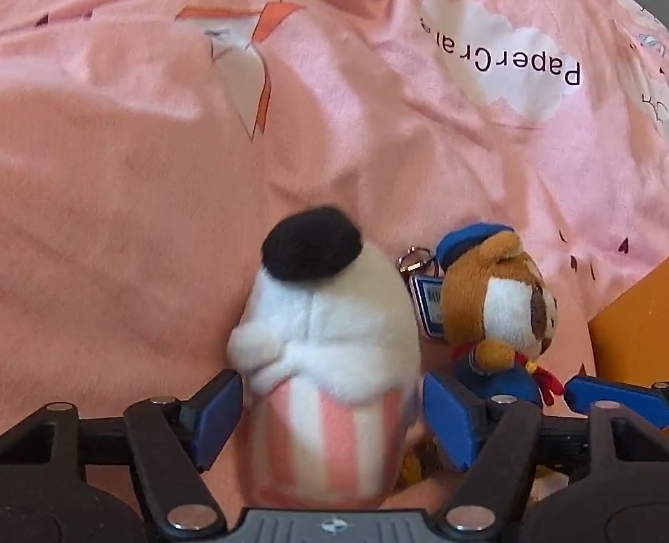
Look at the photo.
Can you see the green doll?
Nope.

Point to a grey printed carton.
No grey printed carton visible.

What distance separates the spot at <613, 333> from the camera? Give it in mm. Just the number.
285

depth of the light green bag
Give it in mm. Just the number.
Not visible.

Point to a blue tag, then give the depth in mm.
<428, 303>, 206 millimeters

What's the distance to the white panda-like doll from the camera position? Give it in mm. Just the number.
137

Is a pink bedspread in the frame?
Yep.

